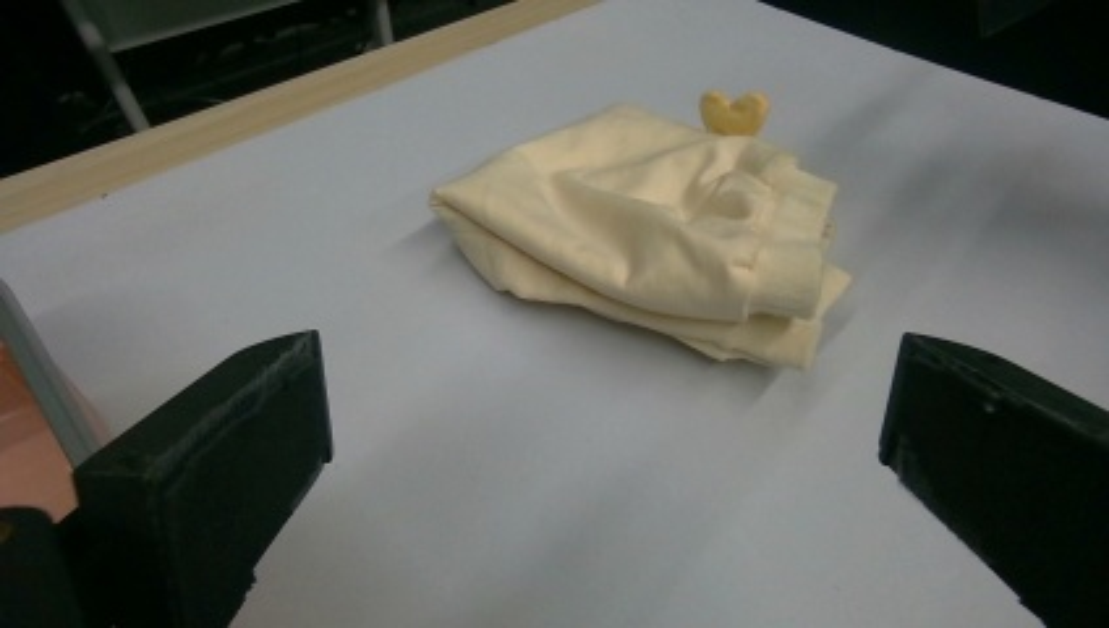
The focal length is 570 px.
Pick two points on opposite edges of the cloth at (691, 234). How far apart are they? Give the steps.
True span ≈ 20.4 cm
Edge pixels: (480, 170), (845, 282)
Apparent span = √((845 - 480)² + (282 - 170)²) = 382 px
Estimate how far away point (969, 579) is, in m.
0.222
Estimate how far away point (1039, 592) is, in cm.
6.6
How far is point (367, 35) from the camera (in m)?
1.979
